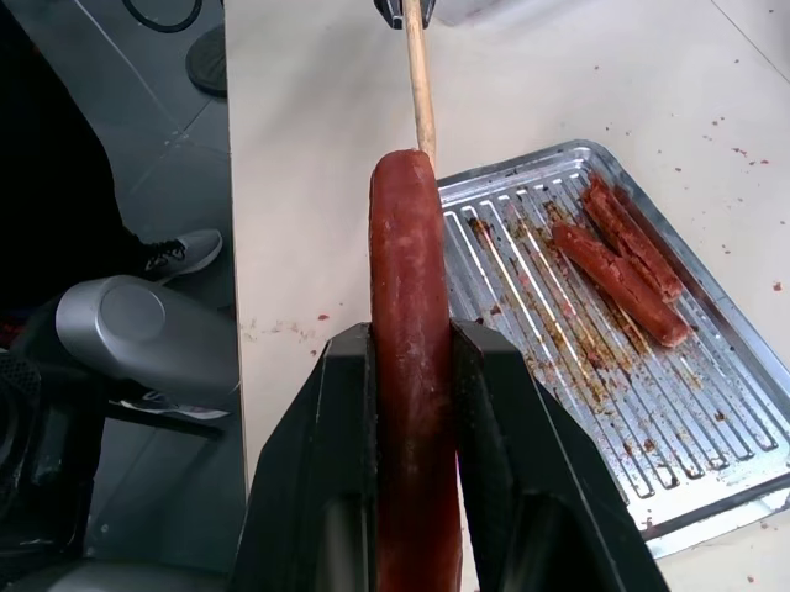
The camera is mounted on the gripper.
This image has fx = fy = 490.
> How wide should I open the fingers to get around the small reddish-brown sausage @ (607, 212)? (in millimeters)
Approximately 18 mm
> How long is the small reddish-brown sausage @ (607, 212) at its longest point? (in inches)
Approximately 3.3 in
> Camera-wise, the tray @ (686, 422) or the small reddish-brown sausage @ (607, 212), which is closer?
The tray
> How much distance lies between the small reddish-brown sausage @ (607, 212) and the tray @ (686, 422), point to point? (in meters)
Approximately 0.119 m
